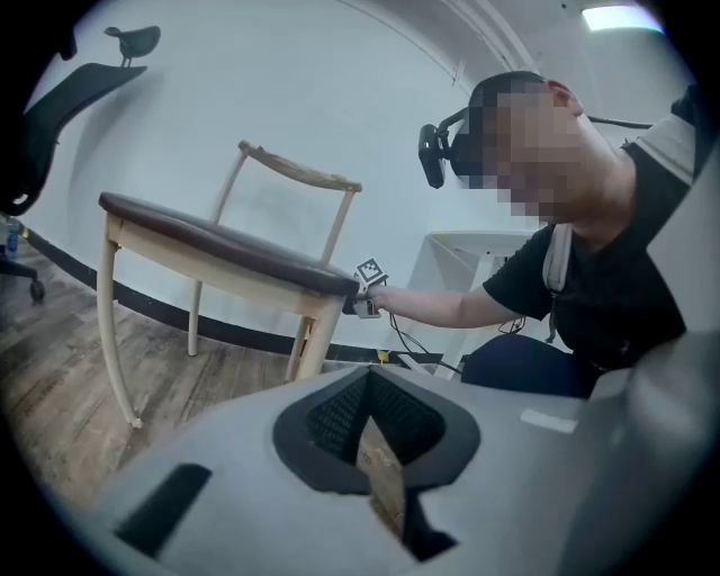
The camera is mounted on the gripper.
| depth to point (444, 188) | 84.9 cm. |
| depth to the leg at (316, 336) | 18.3 cm. |
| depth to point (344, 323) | 76.4 cm. |
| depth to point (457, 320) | 38.1 cm. |
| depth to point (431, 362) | 106.9 cm. |
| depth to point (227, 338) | 54.5 cm. |
